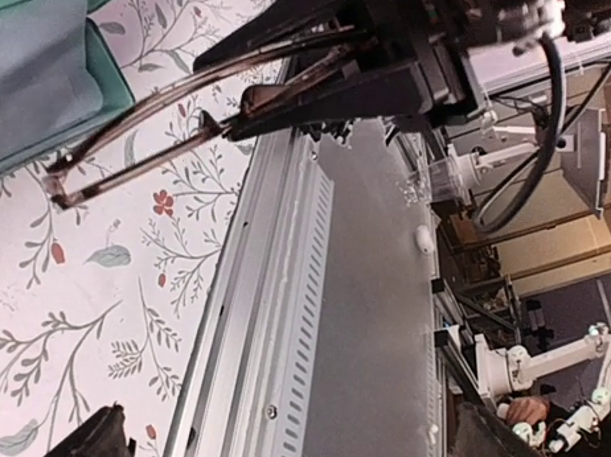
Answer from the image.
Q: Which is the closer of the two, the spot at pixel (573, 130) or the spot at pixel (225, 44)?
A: spot at pixel (225, 44)
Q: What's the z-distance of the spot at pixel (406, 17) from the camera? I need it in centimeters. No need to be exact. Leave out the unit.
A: 16
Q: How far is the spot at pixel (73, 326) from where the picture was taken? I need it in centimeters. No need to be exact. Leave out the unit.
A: 19
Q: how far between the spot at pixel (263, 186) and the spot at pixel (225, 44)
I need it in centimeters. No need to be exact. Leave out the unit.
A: 22
